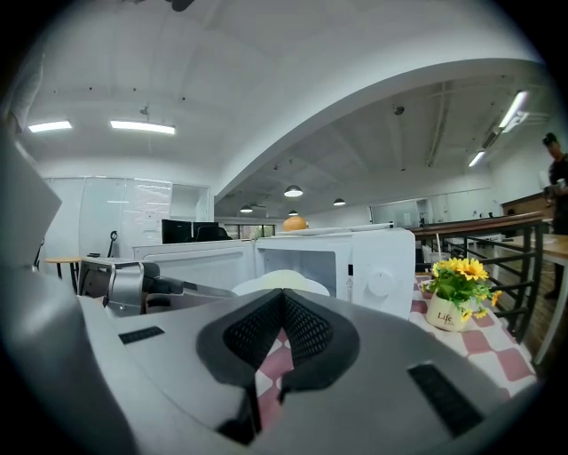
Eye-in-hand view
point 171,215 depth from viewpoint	109 inches
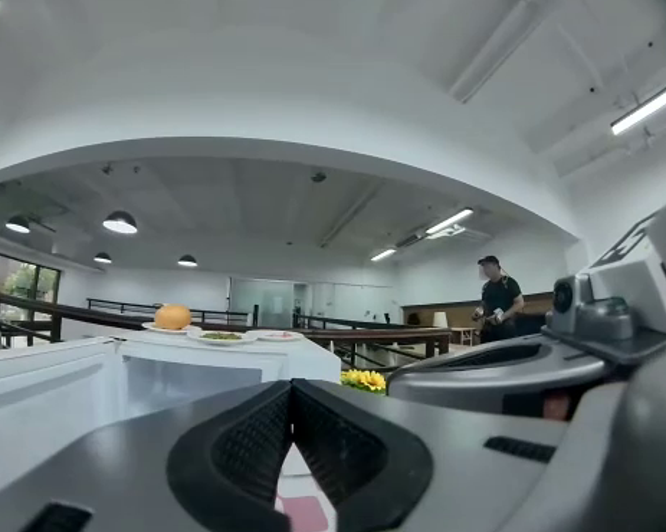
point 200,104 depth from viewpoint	45 inches
